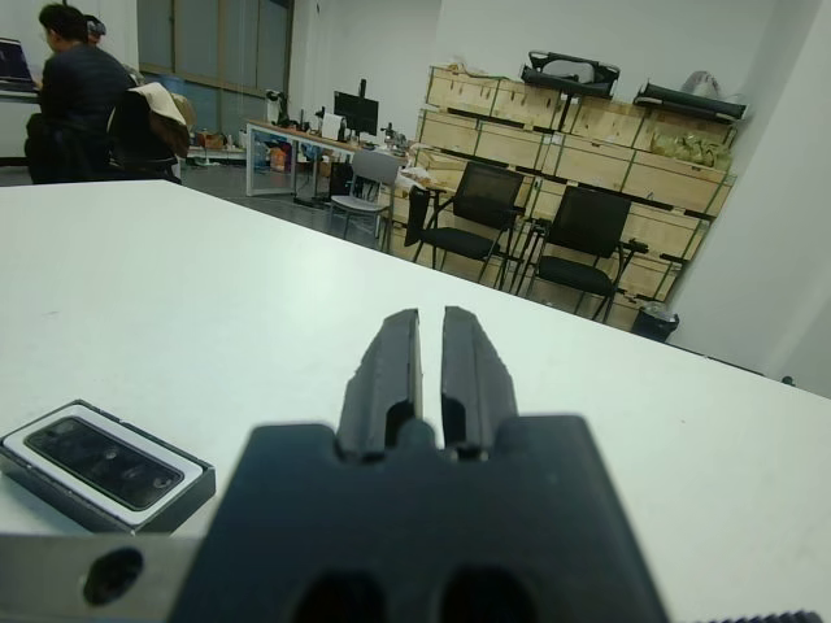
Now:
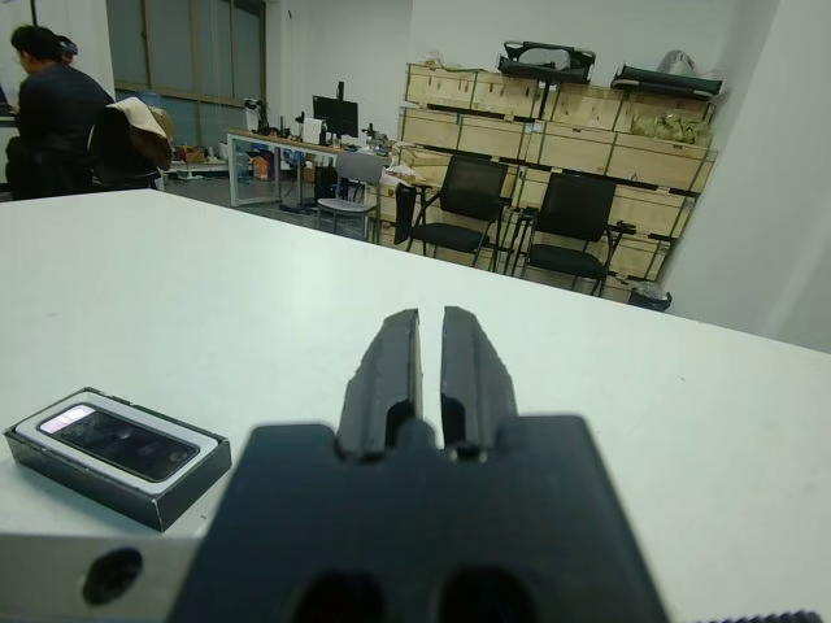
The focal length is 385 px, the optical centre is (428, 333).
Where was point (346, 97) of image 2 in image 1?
[367, 95]
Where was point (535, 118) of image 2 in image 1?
[555, 130]
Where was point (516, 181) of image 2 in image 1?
[530, 191]
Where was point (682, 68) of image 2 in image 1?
[706, 89]
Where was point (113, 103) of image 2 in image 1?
[135, 87]
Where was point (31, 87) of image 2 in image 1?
[56, 65]
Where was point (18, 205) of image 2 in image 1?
[28, 190]
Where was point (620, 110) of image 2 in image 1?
[640, 128]
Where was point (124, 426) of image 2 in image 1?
[111, 445]
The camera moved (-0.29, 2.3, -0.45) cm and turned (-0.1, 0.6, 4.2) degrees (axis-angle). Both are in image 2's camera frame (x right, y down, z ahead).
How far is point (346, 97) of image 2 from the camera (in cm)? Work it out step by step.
Match in image 1: (367, 95)
Lens distortion: small
Corrected for the turn = (367, 95) rotated by (0.1, -0.6, -4.2) degrees = (345, 99)
Disparity in y = 99 - 97 = 2 px, too small to triangulate
Depth ≈ 397.0 cm
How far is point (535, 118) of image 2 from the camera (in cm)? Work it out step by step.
Match in image 1: (555, 130)
Lens distortion: small
Corrected for the turn = (555, 130) rotated by (0.1, -0.6, -4.2) degrees = (535, 121)
Disparity in y = 121 - 118 = 3 px, too small to triangulate
Depth ≈ 262.3 cm
